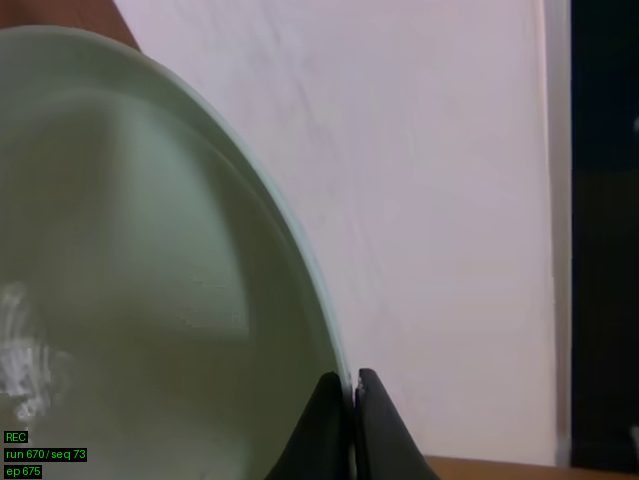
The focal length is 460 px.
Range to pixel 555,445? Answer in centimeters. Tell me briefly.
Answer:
70.6 cm, roughly.
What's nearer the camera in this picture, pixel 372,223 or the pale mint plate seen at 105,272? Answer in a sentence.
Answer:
That would be the pale mint plate seen at 105,272.
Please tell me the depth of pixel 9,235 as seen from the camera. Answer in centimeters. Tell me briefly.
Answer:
Estimated at 12.7 cm.
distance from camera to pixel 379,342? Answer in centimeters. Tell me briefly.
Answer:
63.0 cm from the camera.
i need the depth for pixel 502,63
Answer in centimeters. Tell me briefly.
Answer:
Depth: 36.1 cm.
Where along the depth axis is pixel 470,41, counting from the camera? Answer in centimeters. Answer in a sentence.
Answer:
I'd estimate 35.4 cm.
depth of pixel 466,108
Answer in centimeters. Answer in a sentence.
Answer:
I'd say 39.2 cm.
